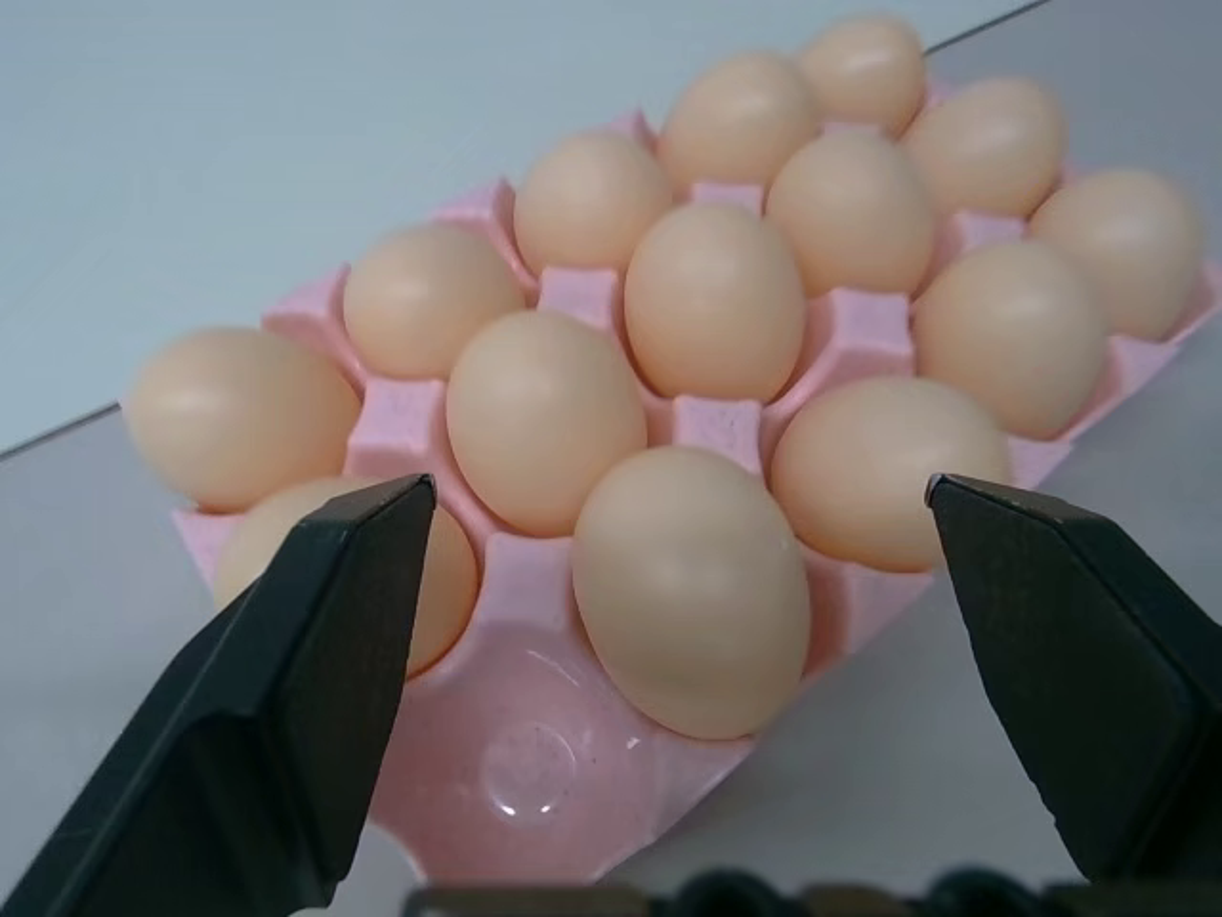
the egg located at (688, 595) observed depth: 12 centimeters
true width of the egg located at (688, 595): 4 centimeters
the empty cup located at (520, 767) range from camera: 14 centimeters
